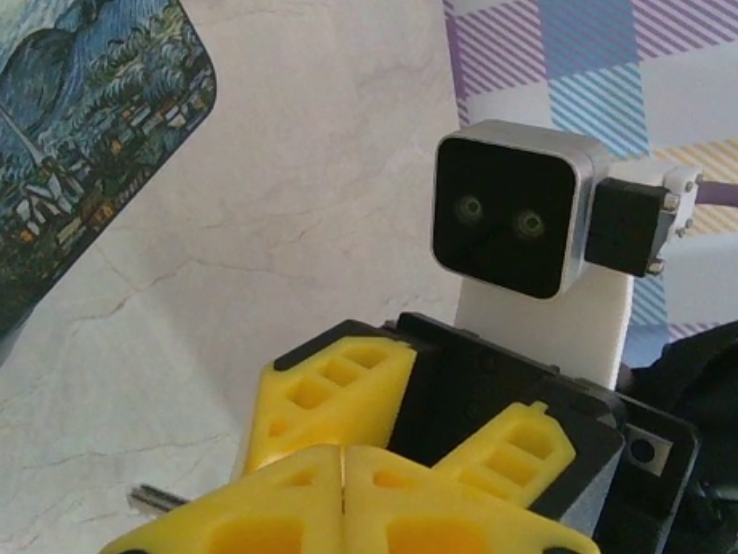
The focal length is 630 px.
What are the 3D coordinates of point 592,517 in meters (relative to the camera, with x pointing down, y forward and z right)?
(0.054, 0.145, 0.050)

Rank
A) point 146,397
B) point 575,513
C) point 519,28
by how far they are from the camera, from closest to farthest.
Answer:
1. point 575,513
2. point 146,397
3. point 519,28

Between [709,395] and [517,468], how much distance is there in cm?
11.9

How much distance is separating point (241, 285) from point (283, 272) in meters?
0.037

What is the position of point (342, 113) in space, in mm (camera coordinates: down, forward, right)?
(-111, 423, -18)

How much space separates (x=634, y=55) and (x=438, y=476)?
63.4 cm

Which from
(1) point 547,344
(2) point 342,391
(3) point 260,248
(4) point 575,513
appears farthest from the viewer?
(3) point 260,248

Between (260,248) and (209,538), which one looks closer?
(209,538)

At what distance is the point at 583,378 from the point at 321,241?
0.747 ft

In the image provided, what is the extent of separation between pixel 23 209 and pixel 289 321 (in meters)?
0.223

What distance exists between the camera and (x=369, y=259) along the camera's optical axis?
44.7 cm

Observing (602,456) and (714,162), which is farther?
(714,162)

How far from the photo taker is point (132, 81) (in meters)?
0.169

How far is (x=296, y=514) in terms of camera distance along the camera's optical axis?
71 millimetres

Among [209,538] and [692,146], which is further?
[692,146]

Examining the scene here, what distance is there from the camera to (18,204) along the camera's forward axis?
13.9 centimetres

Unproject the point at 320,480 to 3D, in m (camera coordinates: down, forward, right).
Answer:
(0.025, 0.079, -0.006)

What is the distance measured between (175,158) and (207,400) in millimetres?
114

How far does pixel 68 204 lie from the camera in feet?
0.493

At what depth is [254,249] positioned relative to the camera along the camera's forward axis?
33.3 centimetres

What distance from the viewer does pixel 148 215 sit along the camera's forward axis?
0.881 feet

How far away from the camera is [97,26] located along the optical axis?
159 mm

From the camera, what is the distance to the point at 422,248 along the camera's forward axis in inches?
20.90
